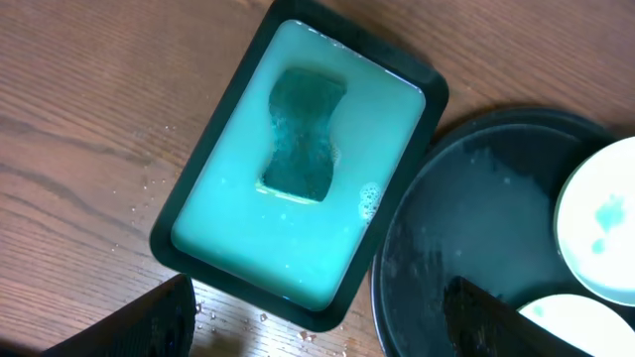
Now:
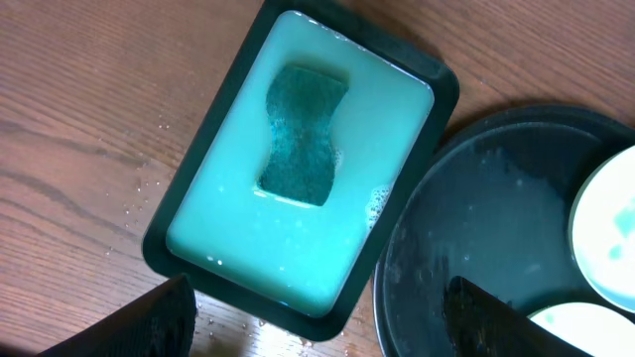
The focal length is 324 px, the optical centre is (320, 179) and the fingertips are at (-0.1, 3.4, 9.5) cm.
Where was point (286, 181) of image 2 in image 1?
[287, 178]
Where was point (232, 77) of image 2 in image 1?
[237, 80]
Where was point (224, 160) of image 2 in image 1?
[229, 157]
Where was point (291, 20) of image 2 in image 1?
[292, 28]
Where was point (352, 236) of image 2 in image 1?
[350, 231]
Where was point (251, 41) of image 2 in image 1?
[255, 47]
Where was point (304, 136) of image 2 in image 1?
[305, 136]
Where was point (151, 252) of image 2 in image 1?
[158, 247]
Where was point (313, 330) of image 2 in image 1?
[313, 322]
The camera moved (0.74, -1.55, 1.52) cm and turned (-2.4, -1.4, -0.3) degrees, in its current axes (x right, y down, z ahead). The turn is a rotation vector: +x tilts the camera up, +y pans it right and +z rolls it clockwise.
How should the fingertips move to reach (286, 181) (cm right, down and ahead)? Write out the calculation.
Match in image 1: (287, 178)
Lens distortion: small
Corrected for the turn = (287, 178) rotated by (2.4, 1.4, 0.3) degrees = (295, 164)
Parallax in y = 164 - 181 = -17 px
Pixels from centre = 164 - 179 = -15 px
Depth = (focal length * move down - pixels from centre * move ahead) / parallax = (324 * (-1.55) - (-15) * 1.52) / (-17) = (-502.2 - (-22.8)) / (-17) = -479.4 / (-17) = 28.2 cm
Right of the camera = (x - centre x) * depth / focal length = (286 - 320) * 28.2 / 324 = -3.0 cm
Down from the camera = (y - centre y) * depth / focal length = (181 - 179) * 28.2 / 324 = 0.2 cm
From the fingertips = (right, down, depth) - fingertips = (-3.0, 0.2, 28.2) - (-0.1, 3.4, 9.5) = (-2.9, -3.2, 18.7) cm
Would closing now pinch that exact spot? no
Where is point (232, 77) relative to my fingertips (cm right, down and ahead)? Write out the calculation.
Match in image 1: (237, 80)
Lens distortion: small
Corrected for the turn = (237, 80) rotated by (2.4, 1.4, 0.3) degrees = (245, 65)
Parallax in x = 245 - 232 = 13 px
Pixels from centre = 245 - 320 = -75 px
Depth = (focal length * move right - pixels from centre * move ahead) / parallax = (324 * 0.74 - (-75) * 1.52) / 13 = (239.76 - (-114)) / 13 = 353.76 / 13 = 27.2 cm
Right of the camera = (x - centre x) * depth / focal length = (232 - 320) * 27.2 / 324 = -7.4 cm
Down from the camera = (y - centre y) * depth / focal length = (77 - 179) * 27.2 / 324 = -8.6 cm
From the fingertips = (right, down, depth) - fingertips = (-7.4, -8.6, 27.2) - (-0.1, 3.4, 9.5) = (-7.3, -12.0, 17.7) cm
Would closing now pinch that exact spot? no
